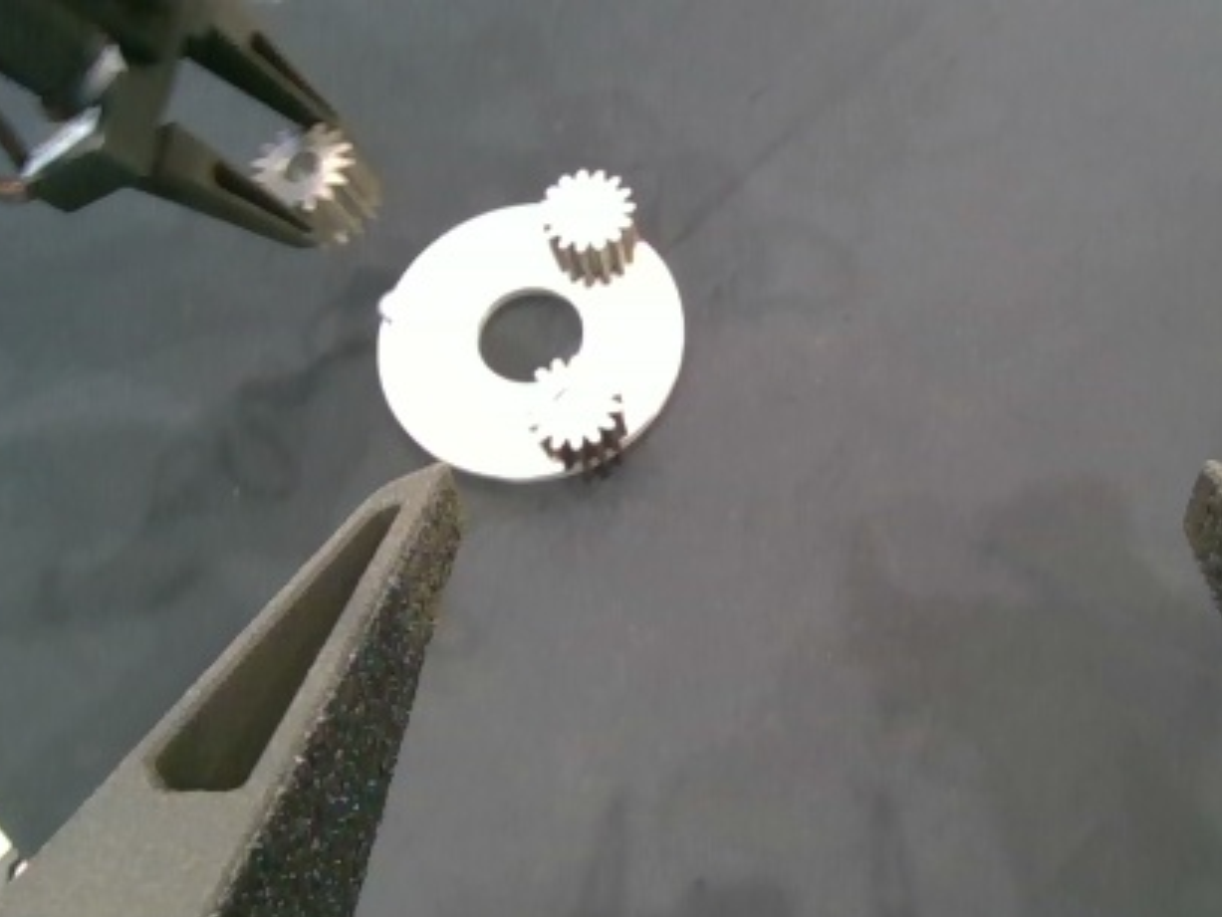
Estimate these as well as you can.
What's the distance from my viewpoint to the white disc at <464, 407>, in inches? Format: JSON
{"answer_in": 16.9}
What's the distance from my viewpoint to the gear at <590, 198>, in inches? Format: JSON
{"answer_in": 16.8}
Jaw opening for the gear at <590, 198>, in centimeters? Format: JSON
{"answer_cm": 3.9}
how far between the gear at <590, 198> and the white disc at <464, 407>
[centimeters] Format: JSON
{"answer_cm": 10.7}
